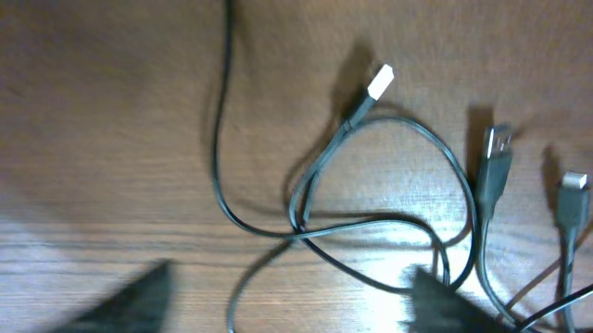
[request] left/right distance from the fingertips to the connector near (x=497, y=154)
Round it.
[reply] The side offset from the fingertips to the connector near (x=497, y=154) works out to 10 cm right.
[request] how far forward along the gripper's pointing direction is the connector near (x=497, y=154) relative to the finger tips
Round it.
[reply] In the pointing direction, the distance still to close between the jaws and the connector near (x=497, y=154) is 6 cm.
